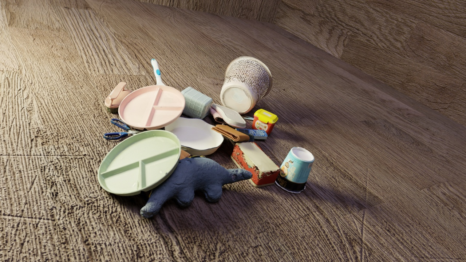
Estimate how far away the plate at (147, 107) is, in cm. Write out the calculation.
Opposite edges: (118, 107), (184, 107)
True size parallel to the image plane ≈ 23.0 cm
Size in pixels = 184 − 118 = 66 px
Focal length ≈ 330 px
Distance from the camera = focal length × true size / size in pixels = 330 × 23.0 / 66 = 115.0 cm
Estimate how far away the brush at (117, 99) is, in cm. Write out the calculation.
Opposite edges: (126, 83), (107, 110)
True size parallel to the image plane ≈ 12.1 cm
Size in pixels = √((126 − 107)² + (110 − 83)²) = 33 px
Distance from the camera = focal length × true size / size in pixels = 330 × 12.1 / 33 = 121.0 cm
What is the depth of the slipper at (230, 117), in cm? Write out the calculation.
Opposite edges: (209, 110), (245, 122)
True size parallel to the image plane ≈ 14.8 cm
Size in pixels = √((245 − 209)² + (122 − 110)²) = 38 px
Distance from the camera = focal length × true size / size in pixels = 330 × 14.8 / 38 = 128.5 cm
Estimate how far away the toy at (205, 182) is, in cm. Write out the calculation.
Opposite edges: (147, 200), (252, 175)
True size parallel to the image plane ≈ 29.4 cm
Size in pixels = √((252 − 147)² + (200 − 175)²) = 108 px
Distance from the camera = focal length × true size / size in pixels = 330 × 29.4 / 108 = 89.8 cm
